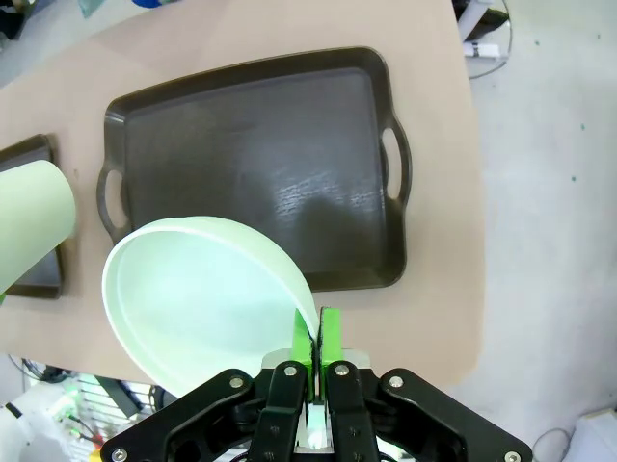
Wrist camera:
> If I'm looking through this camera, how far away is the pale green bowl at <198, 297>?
174 mm
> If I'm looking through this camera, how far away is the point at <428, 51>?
387 mm
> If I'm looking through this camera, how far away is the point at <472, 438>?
73 mm
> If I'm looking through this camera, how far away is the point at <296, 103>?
414 mm
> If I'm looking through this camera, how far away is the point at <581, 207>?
1197 mm
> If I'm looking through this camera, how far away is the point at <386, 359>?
447 mm
